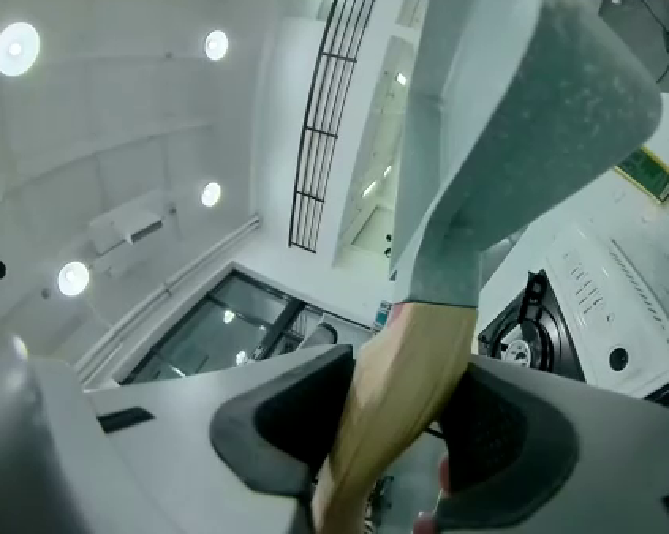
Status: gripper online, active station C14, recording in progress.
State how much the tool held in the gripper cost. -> The photo doesn't show what the tool cost, so I can't tell.
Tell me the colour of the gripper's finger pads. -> The gripper's finger pads are black.
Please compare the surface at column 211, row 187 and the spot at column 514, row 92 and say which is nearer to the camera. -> the spot at column 514, row 92
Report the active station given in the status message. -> The active station is C14.
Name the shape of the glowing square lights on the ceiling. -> They're round, not square.
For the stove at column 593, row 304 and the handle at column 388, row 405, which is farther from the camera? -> the stove
